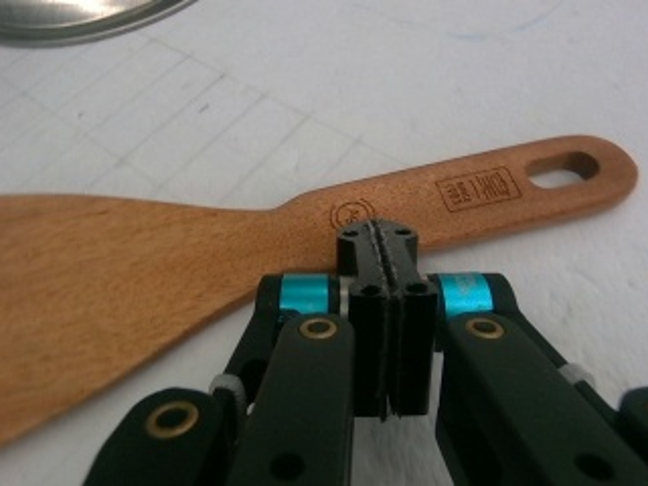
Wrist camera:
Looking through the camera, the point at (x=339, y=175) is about 5.1 inches away.
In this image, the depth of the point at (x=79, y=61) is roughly 6.6 inches.
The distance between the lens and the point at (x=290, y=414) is 2.0 inches.
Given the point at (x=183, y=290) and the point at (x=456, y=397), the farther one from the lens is the point at (x=183, y=290).
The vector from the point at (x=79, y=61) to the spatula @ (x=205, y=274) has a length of 4.8 inches.
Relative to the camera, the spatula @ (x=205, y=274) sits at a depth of 3.9 inches.
